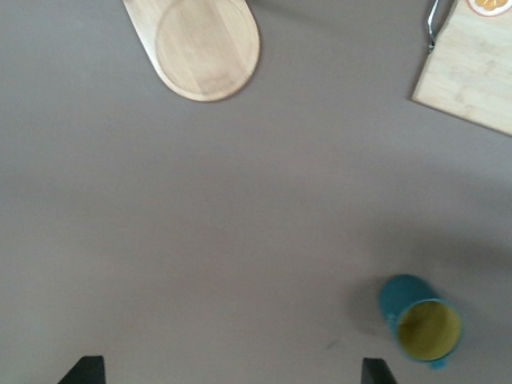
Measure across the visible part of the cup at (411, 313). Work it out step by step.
Real size ≈ 12.6 cm
Edges: (381, 287), (453, 350)
Size in pixels = sqrt((453 - 381)^2 + (350 - 287)^2) = 96 px
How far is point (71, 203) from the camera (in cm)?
59.6
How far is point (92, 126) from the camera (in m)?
0.573
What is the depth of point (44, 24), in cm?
54.8
